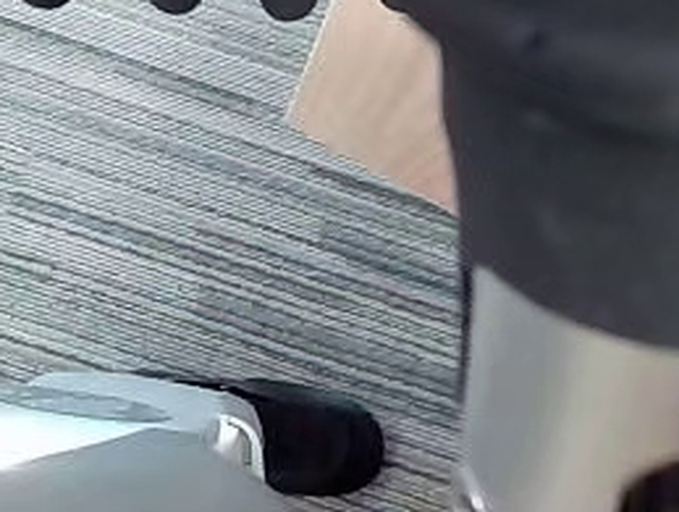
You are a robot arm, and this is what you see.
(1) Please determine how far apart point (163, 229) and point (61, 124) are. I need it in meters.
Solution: 0.11m
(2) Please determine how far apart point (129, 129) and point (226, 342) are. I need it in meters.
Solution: 0.18m
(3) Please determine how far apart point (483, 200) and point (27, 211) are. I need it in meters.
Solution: 0.56m
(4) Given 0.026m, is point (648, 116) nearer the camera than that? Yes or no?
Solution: no
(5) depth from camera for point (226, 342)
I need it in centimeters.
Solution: 58cm
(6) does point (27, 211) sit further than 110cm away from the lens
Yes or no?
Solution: no
